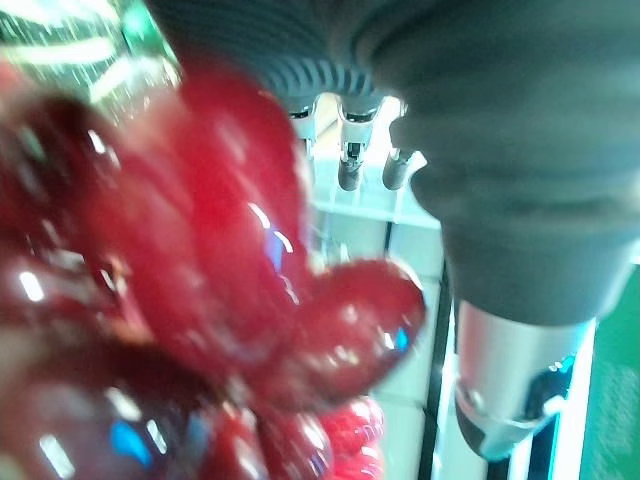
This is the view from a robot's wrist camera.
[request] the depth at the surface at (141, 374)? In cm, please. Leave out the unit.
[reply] 7.3
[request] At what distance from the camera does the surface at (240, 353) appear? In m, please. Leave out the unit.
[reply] 0.077
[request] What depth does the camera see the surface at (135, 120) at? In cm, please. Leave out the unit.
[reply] 6.3
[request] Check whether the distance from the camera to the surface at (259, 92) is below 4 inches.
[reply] Yep.
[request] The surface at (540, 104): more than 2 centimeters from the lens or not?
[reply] Yep.
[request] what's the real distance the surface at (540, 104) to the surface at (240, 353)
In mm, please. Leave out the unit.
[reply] 74
